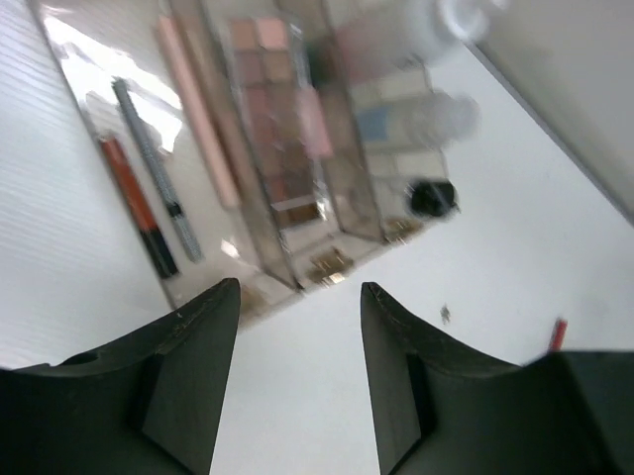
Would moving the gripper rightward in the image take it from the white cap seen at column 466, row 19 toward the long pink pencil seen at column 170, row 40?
no
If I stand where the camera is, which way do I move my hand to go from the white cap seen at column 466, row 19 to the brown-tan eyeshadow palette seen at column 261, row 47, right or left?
left
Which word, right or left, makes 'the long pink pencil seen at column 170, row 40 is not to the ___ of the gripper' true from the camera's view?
right
